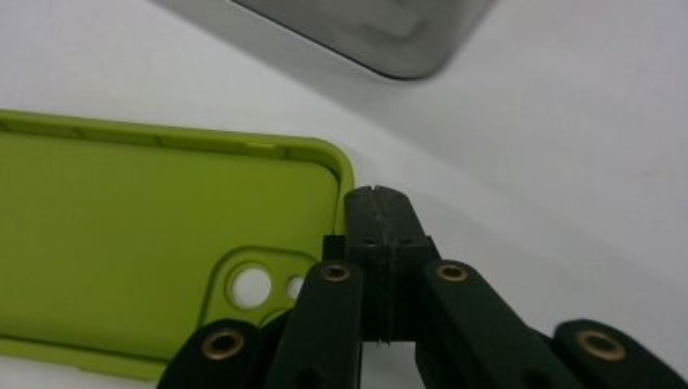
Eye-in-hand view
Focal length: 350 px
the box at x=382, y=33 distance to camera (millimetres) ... 147
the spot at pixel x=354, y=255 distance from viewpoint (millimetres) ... 75
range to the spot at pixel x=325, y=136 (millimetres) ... 132
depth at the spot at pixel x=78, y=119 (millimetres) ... 134
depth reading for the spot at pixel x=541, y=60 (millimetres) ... 144
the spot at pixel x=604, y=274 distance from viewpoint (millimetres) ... 109
